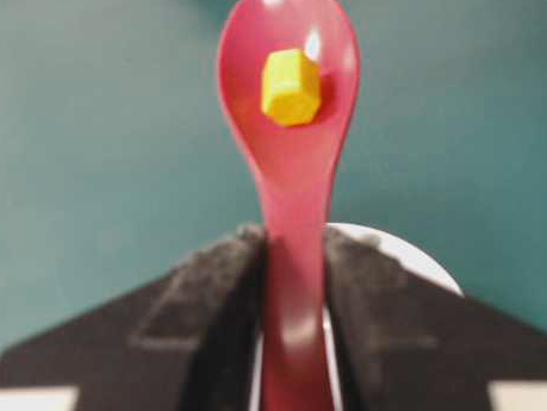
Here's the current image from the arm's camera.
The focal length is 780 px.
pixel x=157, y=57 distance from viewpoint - 54.9 cm
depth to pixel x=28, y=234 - 48.7 cm
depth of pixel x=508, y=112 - 47.6 cm
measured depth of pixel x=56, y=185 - 50.4 cm
